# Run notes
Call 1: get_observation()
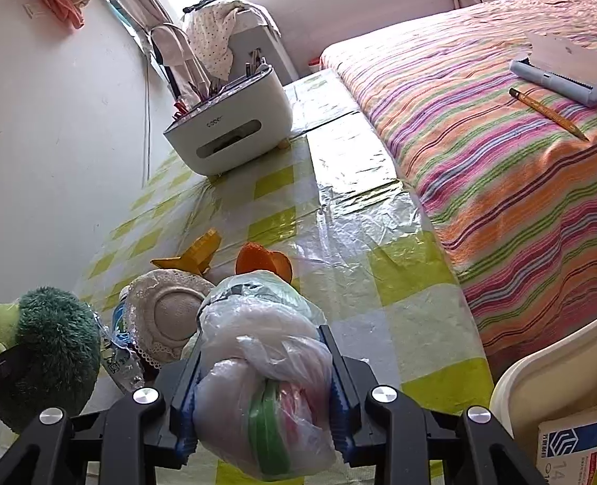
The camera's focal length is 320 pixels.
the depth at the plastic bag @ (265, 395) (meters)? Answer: About 0.079 meters.
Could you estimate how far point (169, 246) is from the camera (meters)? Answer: About 0.418 meters.
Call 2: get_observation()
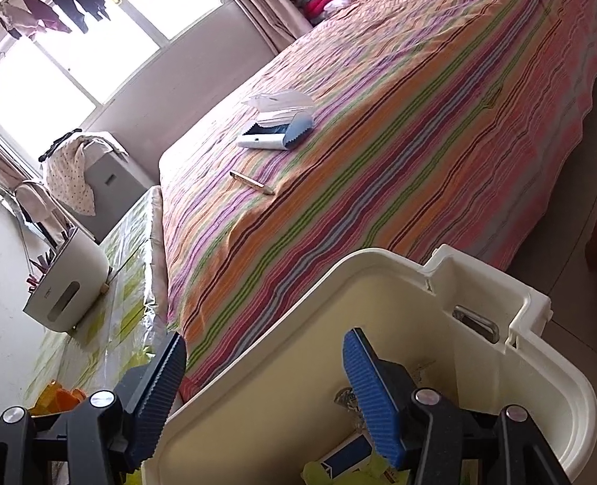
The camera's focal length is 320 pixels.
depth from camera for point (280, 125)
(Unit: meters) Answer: About 0.416 meters.
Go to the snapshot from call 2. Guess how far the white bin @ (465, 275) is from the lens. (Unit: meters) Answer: About 0.141 meters.
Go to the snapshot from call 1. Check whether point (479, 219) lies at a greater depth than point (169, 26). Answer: No.
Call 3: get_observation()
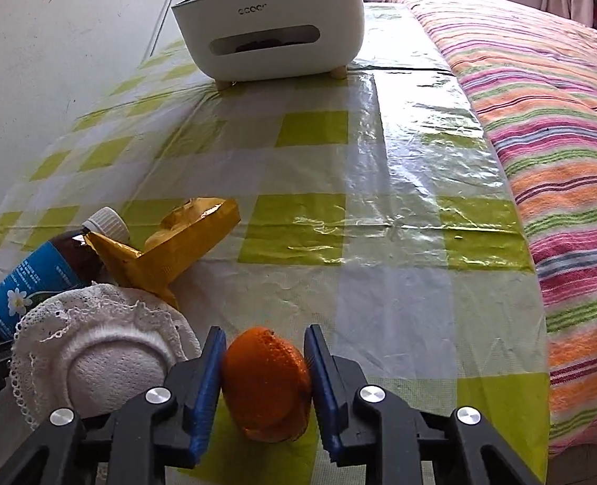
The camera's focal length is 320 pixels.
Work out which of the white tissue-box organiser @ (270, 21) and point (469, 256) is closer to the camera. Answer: Point (469, 256).
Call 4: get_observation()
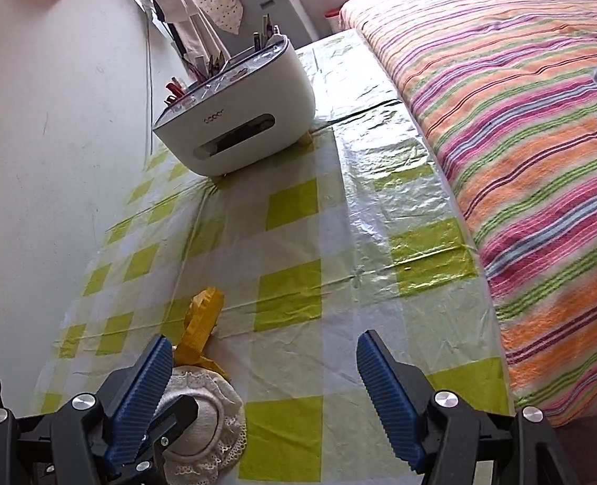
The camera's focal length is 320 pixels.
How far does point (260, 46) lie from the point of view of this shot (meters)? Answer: About 0.375 meters.
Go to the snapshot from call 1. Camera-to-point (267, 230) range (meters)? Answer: About 0.337 meters.
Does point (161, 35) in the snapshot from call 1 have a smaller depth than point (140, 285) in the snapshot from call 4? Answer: No.
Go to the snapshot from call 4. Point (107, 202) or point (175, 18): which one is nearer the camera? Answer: Point (107, 202).
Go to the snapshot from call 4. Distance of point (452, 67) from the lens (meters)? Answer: About 0.370 meters.
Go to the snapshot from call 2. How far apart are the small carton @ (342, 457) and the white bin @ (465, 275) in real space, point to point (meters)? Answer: About 0.191 meters.
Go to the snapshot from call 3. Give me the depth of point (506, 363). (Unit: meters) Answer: About 0.118 meters.
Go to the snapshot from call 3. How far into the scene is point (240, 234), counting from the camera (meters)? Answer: About 0.190 meters.
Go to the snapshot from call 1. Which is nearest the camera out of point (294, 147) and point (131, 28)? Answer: Point (294, 147).
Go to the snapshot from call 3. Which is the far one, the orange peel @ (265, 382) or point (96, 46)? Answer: Point (96, 46).
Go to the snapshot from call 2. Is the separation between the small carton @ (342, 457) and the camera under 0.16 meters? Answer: No.
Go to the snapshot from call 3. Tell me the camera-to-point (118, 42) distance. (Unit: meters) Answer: About 0.696 meters.
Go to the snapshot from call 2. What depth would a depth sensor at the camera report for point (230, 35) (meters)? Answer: About 2.376 meters.
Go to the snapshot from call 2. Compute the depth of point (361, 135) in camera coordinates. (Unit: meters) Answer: About 0.335 meters.
